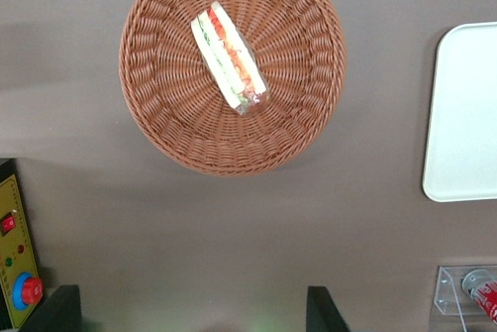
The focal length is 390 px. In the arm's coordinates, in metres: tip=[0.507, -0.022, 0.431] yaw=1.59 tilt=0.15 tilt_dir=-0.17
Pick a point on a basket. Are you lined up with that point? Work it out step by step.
Basket: pixel (164, 115)
Spot straight below the gripper: (223, 114)
Error right in the picture ~ -0.084 m
Error up in the picture ~ 0.002 m
Picture right, in the arm's axes = (cos(yaw), sin(yaw)) = (cos(1.59), sin(1.59)) = (-0.019, 1.000)
Picture up, in the arm's axes = (-sin(yaw), cos(yaw)) = (-1.000, -0.019)
Move = error right * picture right + error up * picture up = -0.084 * (-0.019, 1.000) + 0.002 * (-1.000, -0.019) = (0.000, -0.084) m
Target = tip + move = (0.507, -0.022) + (0.000, -0.084) = (0.507, -0.106) m
Length of the move = sqrt(0.000**2 + (-0.084)**2) = 0.084 m
Lined up (within 0.02 m)? 0.084 >= 0.02, so no
